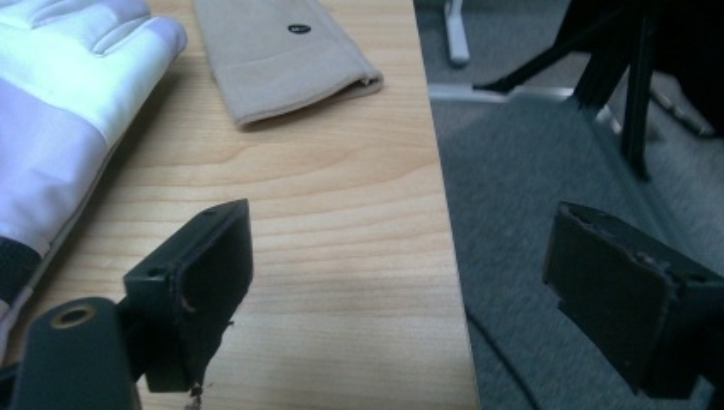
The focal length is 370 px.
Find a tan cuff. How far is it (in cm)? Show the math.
Pixel: (282, 65)
Endpoints: (211, 65), (341, 30)
Size in pixels = √((341 - 211)² + (65 - 30)²) = 135 px
Physical size ≈ 8.3 cm
Distance from the camera = focal length × physical size / size in pixels = 370 × 8.3 / 135 = 22.7 cm
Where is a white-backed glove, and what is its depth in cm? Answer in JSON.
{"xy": [69, 103], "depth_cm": 14.2}
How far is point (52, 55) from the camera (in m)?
0.15
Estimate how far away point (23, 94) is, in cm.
13.9
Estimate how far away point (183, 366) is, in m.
0.07
